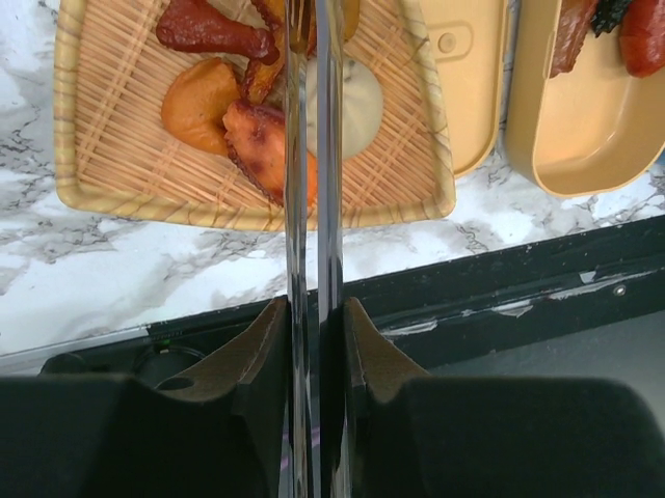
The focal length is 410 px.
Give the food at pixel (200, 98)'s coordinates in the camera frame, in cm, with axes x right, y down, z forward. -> -7.6, -8.7, 22.5
